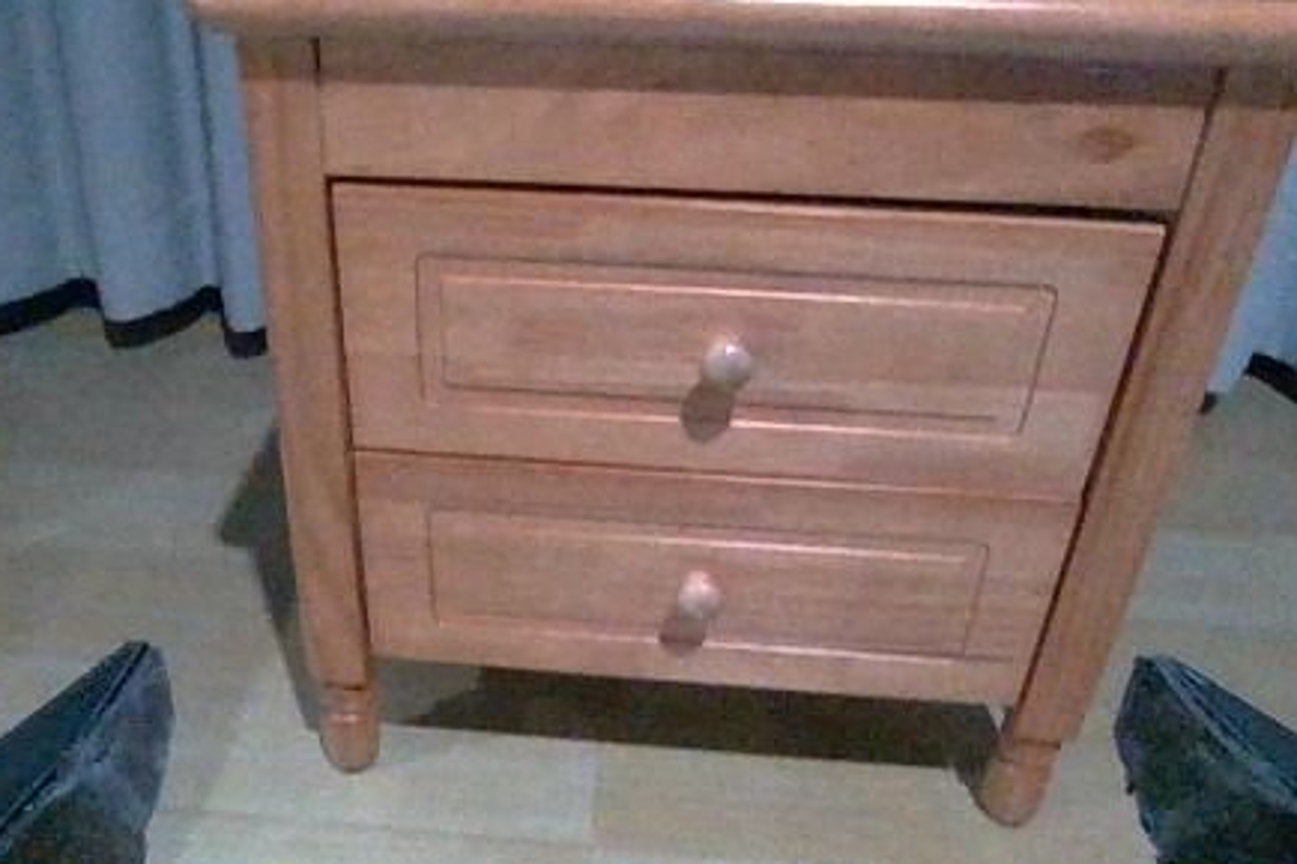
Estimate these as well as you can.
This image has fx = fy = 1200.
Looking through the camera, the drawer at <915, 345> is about 21.4 in away.
